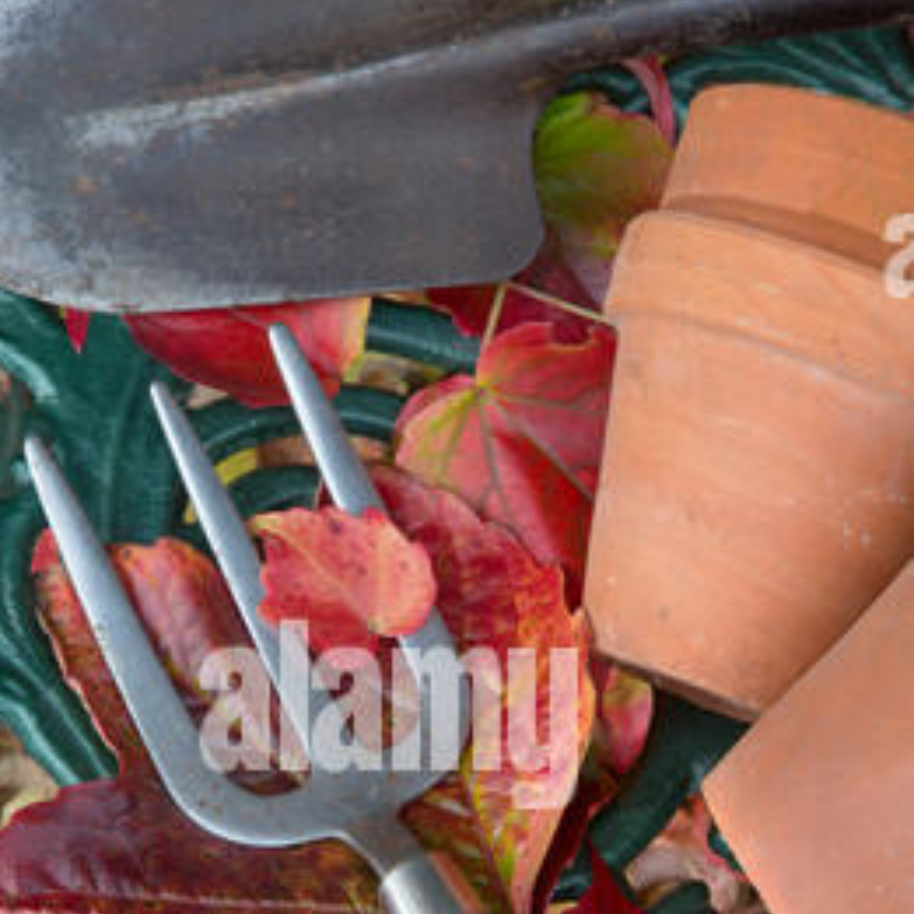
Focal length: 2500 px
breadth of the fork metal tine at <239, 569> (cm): 1
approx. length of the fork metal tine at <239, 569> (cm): 11
